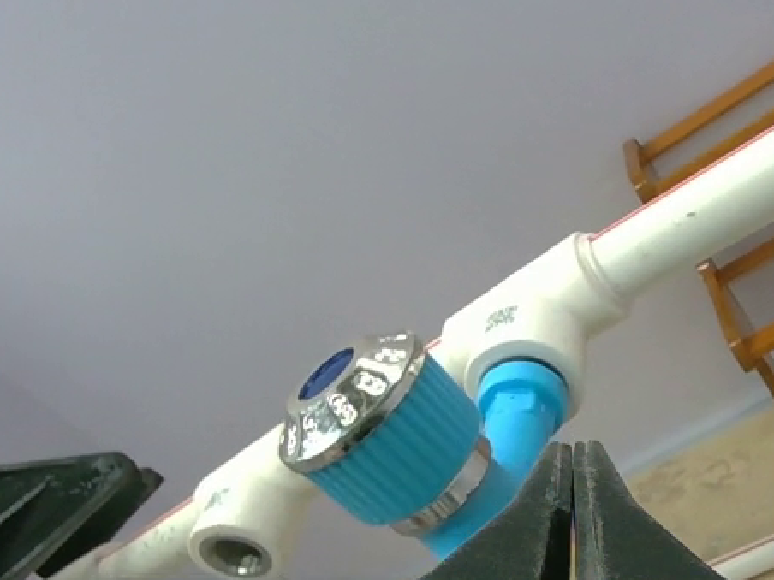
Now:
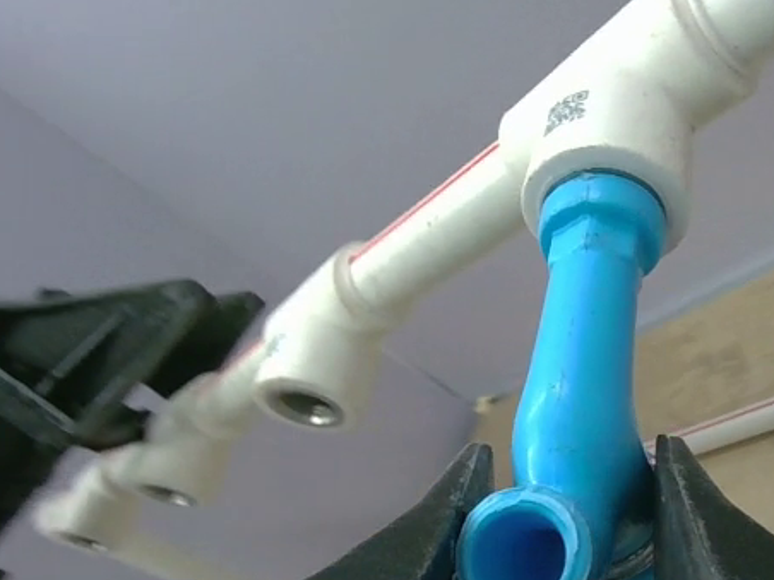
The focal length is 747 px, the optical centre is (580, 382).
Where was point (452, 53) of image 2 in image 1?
[355, 274]
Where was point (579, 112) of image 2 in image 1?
[511, 318]
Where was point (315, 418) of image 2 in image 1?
[241, 568]
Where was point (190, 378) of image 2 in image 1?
[83, 553]
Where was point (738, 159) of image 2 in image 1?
[603, 378]
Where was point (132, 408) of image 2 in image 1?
out of view
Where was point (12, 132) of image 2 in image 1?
out of view
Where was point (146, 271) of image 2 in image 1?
out of view
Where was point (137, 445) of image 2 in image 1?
out of view
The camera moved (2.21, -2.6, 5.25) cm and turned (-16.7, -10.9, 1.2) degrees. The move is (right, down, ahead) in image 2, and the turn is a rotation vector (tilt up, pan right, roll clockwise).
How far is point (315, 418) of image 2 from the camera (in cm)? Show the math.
Same point in image 1: (241, 568)
Lens distortion: small
Without the rotation = (241, 568) rotated by (16.7, 10.9, -1.2) degrees = (410, 346)
Disparity in x = 410 − 315 = 95 px
Pixels from centre = 410 − 580 = -170 px
Depth = (focal length × move right − pixels from centre × move ahead) ÷ disparity = (747 × 2.21 − (-170) × 5.25) ÷ 95 = (1650.87 − (-892.5)) ÷ 95 = 2543.37 ÷ 95 = 26.8 cm
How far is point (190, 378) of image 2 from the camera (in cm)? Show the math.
Same point in image 1: (83, 553)
Lens distortion: too large to triangulate
Estimated depth ≈ 39.3 cm
